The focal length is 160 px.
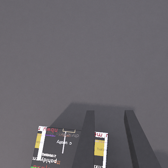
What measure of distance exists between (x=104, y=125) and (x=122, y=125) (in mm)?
25

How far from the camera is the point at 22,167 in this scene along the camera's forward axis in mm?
225

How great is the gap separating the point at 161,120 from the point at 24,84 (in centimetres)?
21.5

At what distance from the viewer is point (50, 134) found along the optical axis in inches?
7.80

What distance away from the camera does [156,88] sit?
22.5 centimetres

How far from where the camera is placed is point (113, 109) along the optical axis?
0.745 feet

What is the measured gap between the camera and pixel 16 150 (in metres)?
0.233

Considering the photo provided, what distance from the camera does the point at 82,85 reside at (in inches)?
9.70

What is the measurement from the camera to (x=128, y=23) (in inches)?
10.52

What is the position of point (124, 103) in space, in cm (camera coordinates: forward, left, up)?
(22.7, -5.9, -2.8)

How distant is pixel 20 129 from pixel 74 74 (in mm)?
115

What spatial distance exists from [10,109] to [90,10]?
21.7 centimetres

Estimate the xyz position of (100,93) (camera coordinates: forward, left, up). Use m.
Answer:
(0.237, -0.026, -0.015)

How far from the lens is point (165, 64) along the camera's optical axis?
23.4 centimetres

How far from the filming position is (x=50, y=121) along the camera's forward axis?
0.238 metres

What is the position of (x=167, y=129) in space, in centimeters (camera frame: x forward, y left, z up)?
(20.6, -11.2, -6.1)
